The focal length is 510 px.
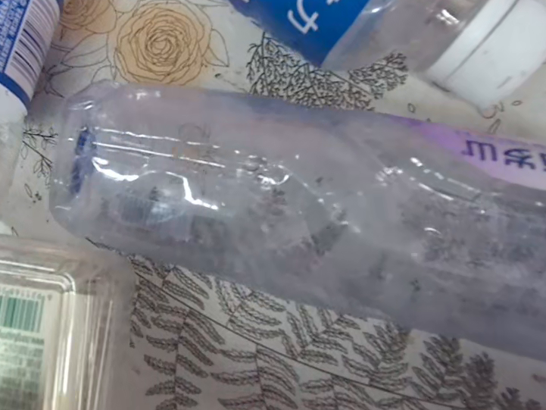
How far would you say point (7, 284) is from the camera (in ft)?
0.39

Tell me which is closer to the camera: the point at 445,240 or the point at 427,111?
the point at 445,240

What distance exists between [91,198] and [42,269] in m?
0.02

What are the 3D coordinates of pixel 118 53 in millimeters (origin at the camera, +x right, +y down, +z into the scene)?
(-61, -58, 197)

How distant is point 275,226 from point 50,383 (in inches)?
2.70

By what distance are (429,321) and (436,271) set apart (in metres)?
0.02

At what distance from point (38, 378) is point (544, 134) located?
0.19m

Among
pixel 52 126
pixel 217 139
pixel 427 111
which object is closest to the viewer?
pixel 217 139

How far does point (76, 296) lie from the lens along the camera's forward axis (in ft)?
0.40

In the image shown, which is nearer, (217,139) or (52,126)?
(217,139)

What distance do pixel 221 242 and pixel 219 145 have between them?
2.5cm

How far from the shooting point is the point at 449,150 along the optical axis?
0.492ft

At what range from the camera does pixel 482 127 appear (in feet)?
0.70

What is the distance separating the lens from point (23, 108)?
6.19 inches

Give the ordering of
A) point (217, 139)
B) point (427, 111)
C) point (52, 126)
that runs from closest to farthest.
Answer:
1. point (217, 139)
2. point (52, 126)
3. point (427, 111)

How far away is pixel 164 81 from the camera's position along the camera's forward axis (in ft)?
0.65

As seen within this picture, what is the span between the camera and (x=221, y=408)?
0.586ft

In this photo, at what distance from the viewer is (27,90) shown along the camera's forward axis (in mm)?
157

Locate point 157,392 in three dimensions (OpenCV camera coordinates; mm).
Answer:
(-40, 60, 175)

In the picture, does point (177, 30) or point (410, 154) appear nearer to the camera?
point (410, 154)

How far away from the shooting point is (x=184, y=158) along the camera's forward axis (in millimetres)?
138

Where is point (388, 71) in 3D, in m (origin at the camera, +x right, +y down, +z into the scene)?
(0.039, -0.047, 0.213)

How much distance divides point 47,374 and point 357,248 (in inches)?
3.28
